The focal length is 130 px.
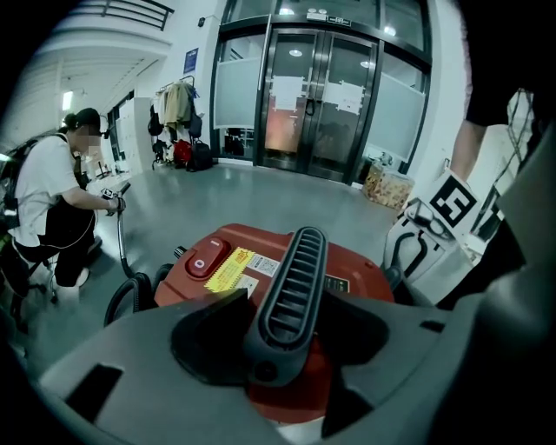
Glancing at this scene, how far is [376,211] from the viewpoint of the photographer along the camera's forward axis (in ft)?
4.569

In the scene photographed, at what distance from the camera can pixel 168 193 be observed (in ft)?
3.829

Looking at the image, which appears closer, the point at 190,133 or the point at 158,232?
the point at 158,232

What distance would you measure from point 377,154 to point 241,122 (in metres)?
2.311

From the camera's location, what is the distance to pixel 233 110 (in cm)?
179.6

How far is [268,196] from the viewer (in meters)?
1.317

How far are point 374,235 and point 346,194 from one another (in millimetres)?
884

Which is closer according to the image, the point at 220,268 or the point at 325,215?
the point at 220,268

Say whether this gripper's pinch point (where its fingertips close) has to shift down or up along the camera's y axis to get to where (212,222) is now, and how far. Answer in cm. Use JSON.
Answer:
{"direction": "up", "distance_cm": 6.2}

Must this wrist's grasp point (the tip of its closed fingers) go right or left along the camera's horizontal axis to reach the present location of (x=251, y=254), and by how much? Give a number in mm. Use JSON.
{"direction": "left", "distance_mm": 37}

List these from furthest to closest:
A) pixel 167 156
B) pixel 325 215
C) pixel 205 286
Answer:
pixel 167 156 > pixel 325 215 > pixel 205 286

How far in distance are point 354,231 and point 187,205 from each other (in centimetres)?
145.5

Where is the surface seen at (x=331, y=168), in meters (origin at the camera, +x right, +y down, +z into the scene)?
(0.846, -0.925, 2.025)

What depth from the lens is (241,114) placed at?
181.5 cm

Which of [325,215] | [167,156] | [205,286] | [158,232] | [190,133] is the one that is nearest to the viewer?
[205,286]

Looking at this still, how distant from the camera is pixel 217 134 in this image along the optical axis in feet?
6.874

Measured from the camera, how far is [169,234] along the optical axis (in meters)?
0.721

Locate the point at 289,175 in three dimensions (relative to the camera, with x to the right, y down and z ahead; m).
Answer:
(0.143, -0.778, 2.039)

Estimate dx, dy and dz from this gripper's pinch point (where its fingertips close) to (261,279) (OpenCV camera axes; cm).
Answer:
(-2.5, -0.3, 0.2)

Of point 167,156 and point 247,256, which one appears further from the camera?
point 167,156

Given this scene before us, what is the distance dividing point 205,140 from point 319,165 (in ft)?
6.976

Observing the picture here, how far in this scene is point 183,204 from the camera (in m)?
1.021

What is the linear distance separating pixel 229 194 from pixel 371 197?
5.964 feet

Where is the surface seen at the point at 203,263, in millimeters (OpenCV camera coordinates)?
(-76, 40, 115)

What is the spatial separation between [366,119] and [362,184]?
3.398 ft

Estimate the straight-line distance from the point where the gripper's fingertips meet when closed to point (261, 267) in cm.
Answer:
3.0

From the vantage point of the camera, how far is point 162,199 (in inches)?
41.69
